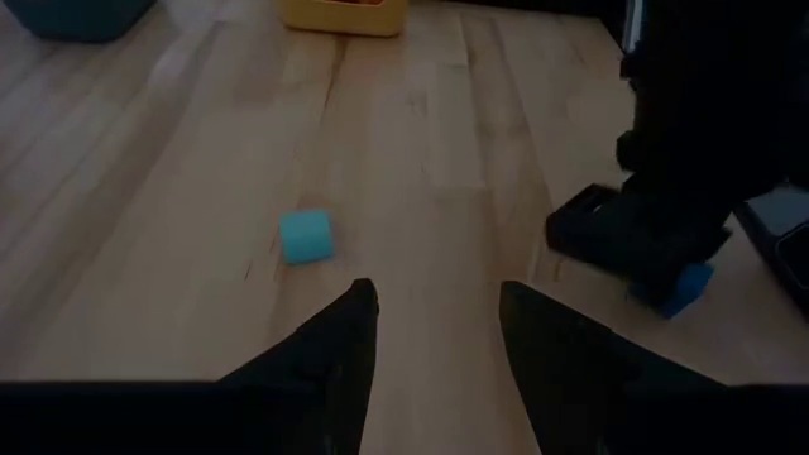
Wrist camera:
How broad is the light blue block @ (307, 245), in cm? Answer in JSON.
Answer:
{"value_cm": 2.9}
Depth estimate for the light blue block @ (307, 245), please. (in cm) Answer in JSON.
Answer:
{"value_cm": 24.8}
